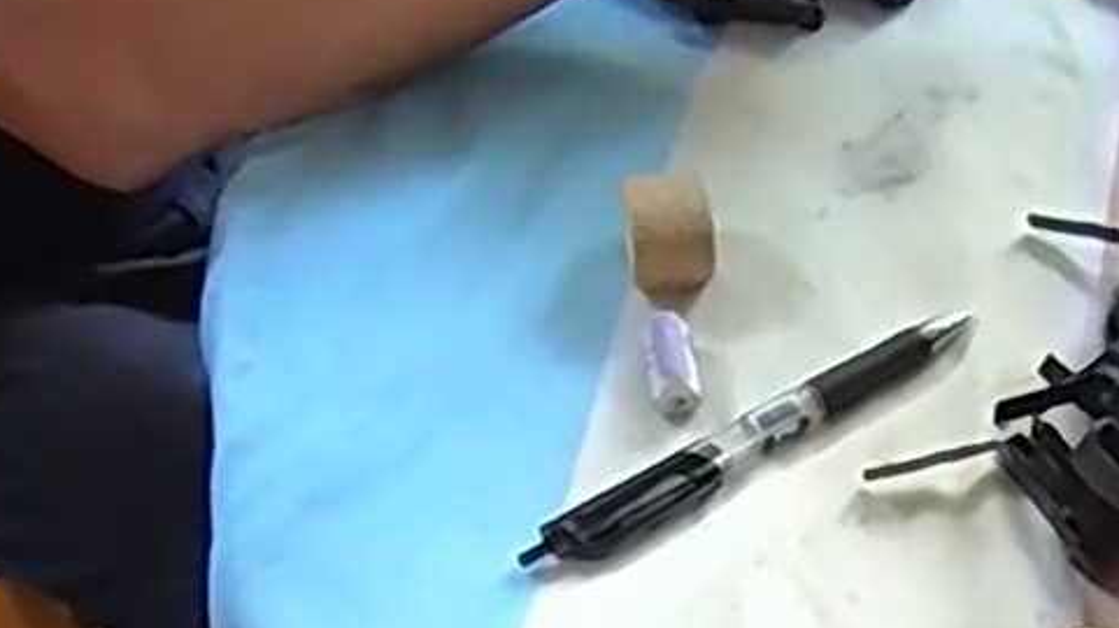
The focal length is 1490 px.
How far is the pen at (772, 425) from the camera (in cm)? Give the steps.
Edge pixels: (527, 568), (972, 317)
Physical size across the view ≈ 14.0 cm
Apparent size = √((972 − 527)² + (568 − 317)²) = 511 px
Distance from the camera = focal length × physical size ÷ apparent size = 1490 × 14.0 ÷ 511 = 40.8 cm
